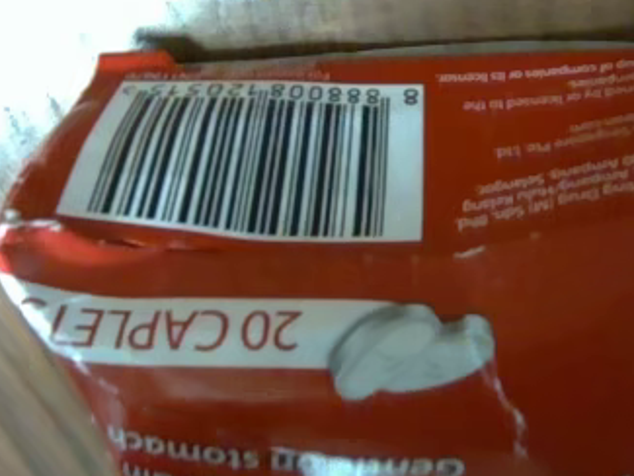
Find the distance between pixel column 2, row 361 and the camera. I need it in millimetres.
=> It's about 111 mm away.
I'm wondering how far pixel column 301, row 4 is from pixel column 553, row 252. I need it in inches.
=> About 1.5 in, straight-line.
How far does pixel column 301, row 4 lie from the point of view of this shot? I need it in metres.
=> Approximately 0.070 m.
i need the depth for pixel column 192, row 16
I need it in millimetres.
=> The depth is 72 mm.
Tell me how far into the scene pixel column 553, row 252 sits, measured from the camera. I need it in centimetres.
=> 5.1 cm or so.
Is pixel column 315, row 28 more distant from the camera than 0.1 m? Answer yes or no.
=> no
